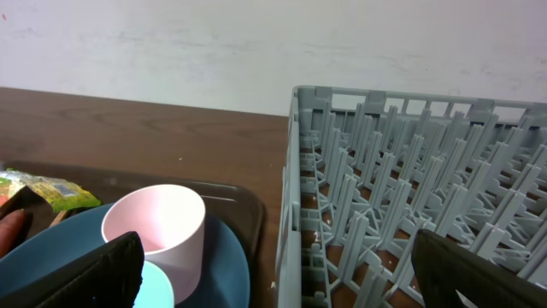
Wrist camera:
Operator: What's the straight-line gap from fingertip to the plate near [73, 238]?
Robot: About 244 mm.
